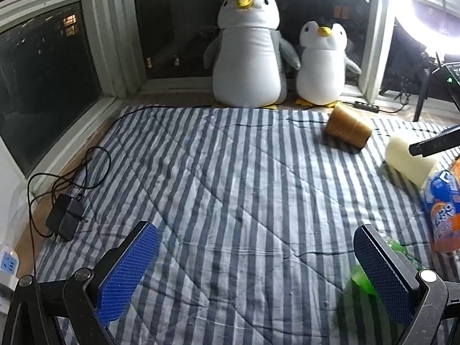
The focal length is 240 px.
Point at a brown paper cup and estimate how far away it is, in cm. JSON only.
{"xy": [346, 125], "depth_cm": 42.9}
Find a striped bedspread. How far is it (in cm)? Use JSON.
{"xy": [255, 202], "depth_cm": 35.8}
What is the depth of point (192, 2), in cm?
54.3
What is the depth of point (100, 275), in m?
0.07
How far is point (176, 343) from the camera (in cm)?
19.5
